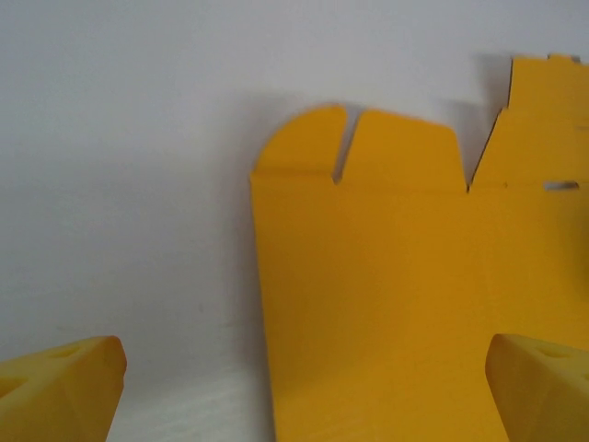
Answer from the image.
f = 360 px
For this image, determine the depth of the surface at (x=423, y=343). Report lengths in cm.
It's roughly 17.5 cm from the lens.

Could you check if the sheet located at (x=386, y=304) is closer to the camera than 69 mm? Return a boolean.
false

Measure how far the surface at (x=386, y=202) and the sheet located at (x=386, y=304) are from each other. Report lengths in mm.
They're about 52 mm apart.

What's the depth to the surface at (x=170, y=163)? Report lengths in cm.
14.6 cm, roughly.

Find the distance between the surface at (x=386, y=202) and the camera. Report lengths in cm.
That's 18.7 cm.

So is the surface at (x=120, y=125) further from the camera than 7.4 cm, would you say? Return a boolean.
true

